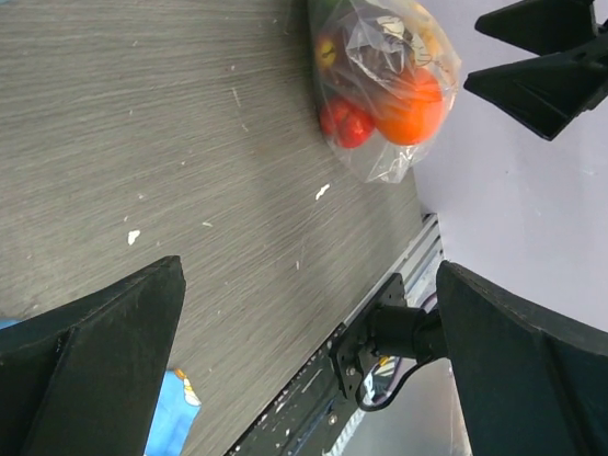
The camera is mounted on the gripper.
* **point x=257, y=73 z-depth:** 39.2 centimeters
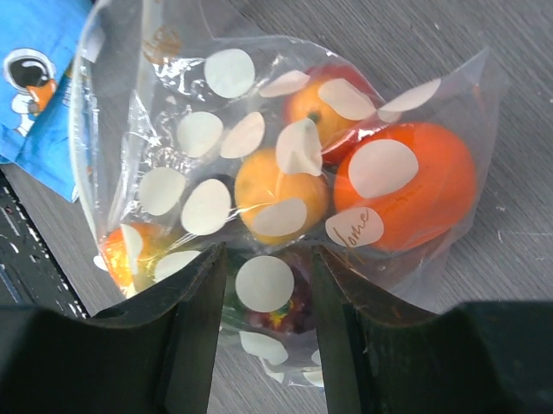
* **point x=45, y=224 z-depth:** 32.7 centimeters
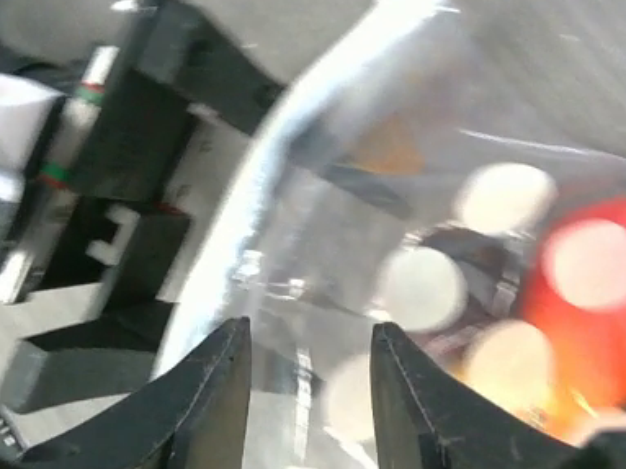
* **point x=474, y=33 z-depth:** 27.0 centimeters
